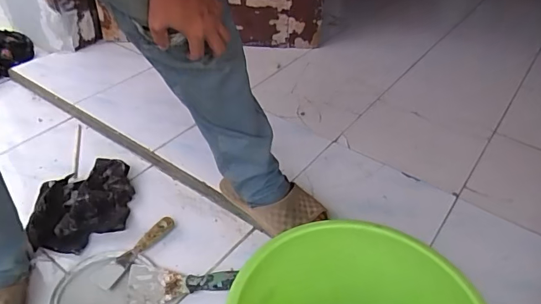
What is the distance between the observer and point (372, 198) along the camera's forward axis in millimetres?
907

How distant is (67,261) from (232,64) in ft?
1.536

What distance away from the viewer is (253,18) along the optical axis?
4.566ft

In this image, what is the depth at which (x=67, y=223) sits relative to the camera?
0.809 meters

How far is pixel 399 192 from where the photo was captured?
924 millimetres

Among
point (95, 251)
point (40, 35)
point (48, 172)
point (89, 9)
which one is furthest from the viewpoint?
point (40, 35)

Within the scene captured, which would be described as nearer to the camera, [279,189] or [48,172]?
[279,189]

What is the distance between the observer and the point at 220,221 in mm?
861

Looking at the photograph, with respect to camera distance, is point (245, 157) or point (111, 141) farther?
point (111, 141)

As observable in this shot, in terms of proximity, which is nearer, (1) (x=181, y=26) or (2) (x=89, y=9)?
(1) (x=181, y=26)

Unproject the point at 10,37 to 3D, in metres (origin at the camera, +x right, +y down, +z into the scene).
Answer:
(-0.833, -0.366, 1.372)

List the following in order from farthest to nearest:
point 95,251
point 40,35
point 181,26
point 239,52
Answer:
point 40,35 > point 95,251 > point 239,52 > point 181,26

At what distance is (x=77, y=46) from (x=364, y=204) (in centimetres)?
104.9

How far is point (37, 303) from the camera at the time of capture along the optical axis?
29.43 inches

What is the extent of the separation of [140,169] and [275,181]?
0.365 meters

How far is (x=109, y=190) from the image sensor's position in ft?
2.919

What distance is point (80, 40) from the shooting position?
1.374 meters

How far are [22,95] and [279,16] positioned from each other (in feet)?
2.739

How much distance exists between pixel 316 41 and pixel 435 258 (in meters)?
1.056

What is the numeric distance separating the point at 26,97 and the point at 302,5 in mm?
903

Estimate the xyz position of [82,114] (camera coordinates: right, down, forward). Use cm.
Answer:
(-48.5, -9.6, 110.5)

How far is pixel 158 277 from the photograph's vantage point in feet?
2.431

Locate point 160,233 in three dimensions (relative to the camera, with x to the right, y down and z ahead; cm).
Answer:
(-21.0, 15.5, 81.4)
